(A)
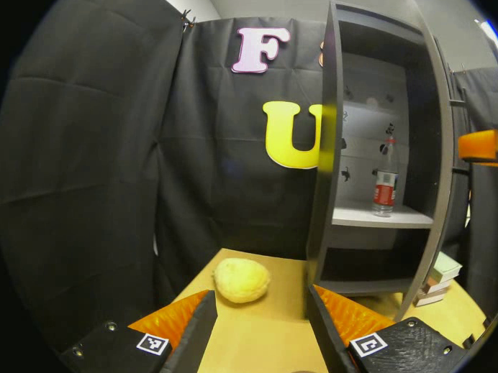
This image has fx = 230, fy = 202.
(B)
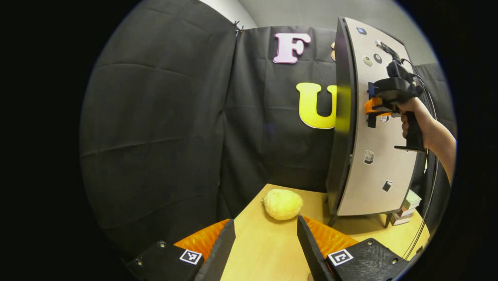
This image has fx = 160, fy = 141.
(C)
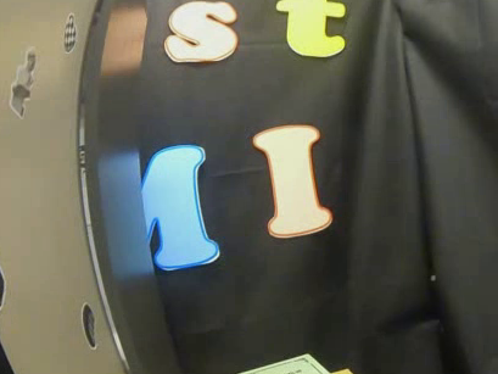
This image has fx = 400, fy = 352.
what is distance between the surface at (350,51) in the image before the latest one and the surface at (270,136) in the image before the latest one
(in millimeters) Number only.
732
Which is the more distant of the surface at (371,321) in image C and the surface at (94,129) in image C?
surface at (371,321) in image C
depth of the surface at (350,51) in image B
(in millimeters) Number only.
363
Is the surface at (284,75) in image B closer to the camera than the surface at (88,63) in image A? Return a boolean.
False
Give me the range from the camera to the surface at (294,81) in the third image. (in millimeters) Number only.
969
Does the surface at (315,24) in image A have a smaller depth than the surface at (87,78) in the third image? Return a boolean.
False
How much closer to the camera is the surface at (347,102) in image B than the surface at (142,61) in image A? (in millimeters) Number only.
359
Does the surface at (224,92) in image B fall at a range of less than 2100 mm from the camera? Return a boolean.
True
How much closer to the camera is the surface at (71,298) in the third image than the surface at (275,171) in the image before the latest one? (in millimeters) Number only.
700
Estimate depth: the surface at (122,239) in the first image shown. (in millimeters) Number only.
886
